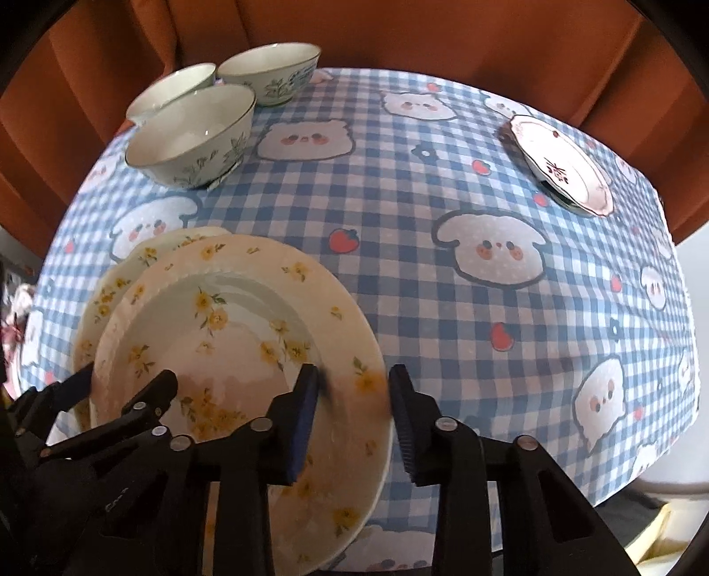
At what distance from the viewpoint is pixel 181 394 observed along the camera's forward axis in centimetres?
14.1

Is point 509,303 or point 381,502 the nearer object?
point 381,502

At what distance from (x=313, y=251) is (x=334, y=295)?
0.082 m

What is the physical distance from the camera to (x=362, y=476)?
0.094 metres

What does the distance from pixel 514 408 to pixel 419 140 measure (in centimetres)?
27.2

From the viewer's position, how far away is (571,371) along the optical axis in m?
0.176

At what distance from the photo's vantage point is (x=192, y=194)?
21.6cm

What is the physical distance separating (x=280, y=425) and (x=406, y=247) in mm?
164

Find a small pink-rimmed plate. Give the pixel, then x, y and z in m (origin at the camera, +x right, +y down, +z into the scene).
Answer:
(563, 163), at (0.296, -0.197, 0.259)

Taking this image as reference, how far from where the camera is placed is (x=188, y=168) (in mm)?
156

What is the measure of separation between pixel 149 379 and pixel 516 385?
261mm

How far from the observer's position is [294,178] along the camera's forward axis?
0.730ft

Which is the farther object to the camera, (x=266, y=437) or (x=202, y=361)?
(x=202, y=361)

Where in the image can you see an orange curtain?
(399, 31)

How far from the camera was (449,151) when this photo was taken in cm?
24.8

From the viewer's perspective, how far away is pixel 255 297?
0.462ft

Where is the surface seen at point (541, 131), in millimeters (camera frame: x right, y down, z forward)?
(264, -242, 256)

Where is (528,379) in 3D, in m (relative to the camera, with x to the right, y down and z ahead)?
(0.136, 0.058, 0.174)

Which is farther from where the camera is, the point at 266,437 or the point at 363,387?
the point at 363,387
